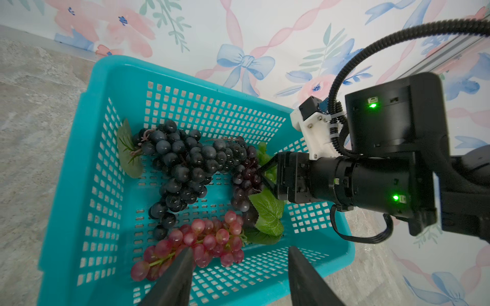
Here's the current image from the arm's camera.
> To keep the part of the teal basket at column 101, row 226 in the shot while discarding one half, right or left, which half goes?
right
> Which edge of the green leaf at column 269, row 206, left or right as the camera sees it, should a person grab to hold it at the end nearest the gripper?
left
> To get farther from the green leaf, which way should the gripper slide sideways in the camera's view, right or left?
left
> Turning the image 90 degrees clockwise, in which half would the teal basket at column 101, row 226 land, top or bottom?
top
